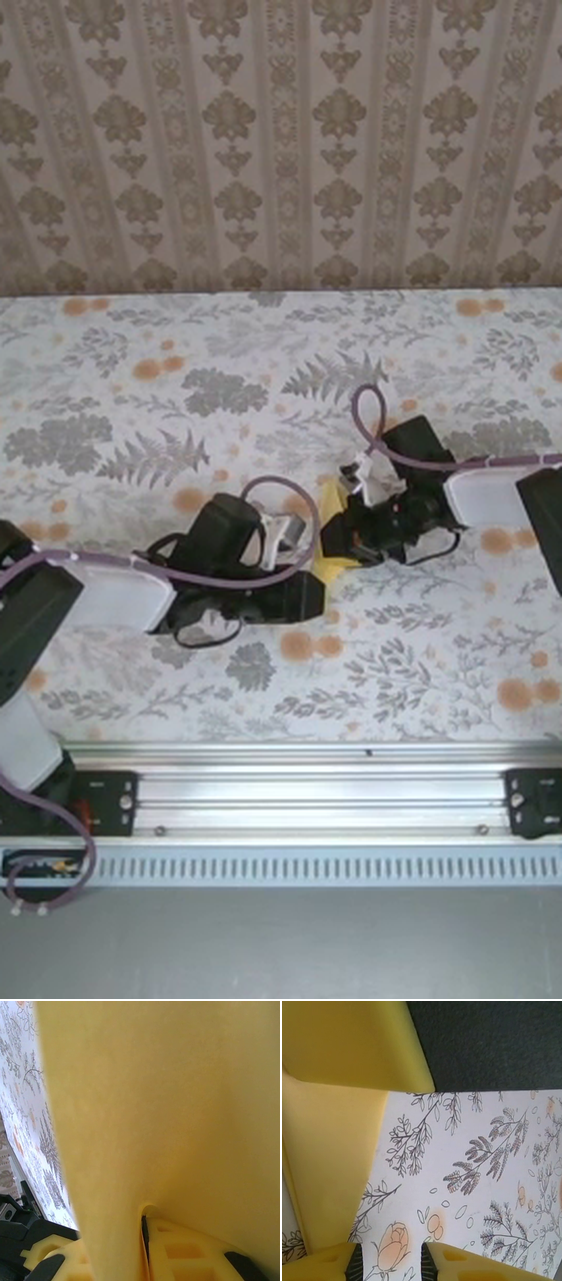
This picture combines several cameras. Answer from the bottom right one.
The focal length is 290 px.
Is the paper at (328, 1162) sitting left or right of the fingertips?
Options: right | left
left
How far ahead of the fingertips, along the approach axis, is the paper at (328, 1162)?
11 mm
